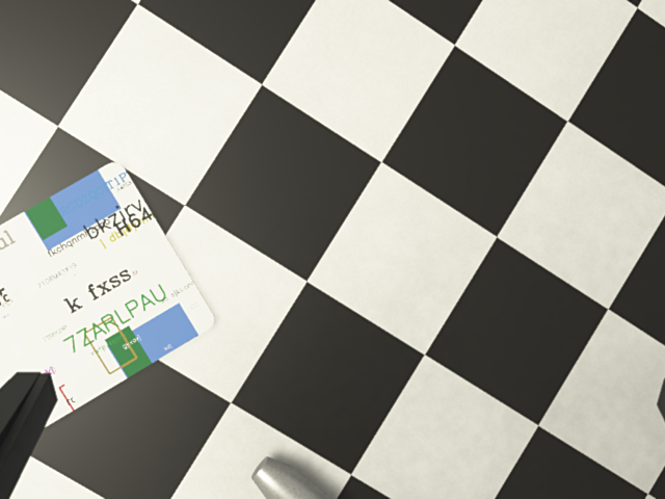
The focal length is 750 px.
The camera sees the card at pixel x=47, y=306 at a depth of 20.9 cm.
The camera sees point x=446, y=298 at a depth of 22.0 cm.
The camera sees point x=374, y=416 at a depth of 21.9 cm.
The camera sees point x=601, y=89 at a depth of 22.4 cm.
The camera sees point x=224, y=219 at a depth of 21.4 cm.
The camera sees point x=647, y=49 at a depth of 22.5 cm.
Between point x=601, y=89 and the card at pixel x=47, y=306, the distance is 17.2 cm.
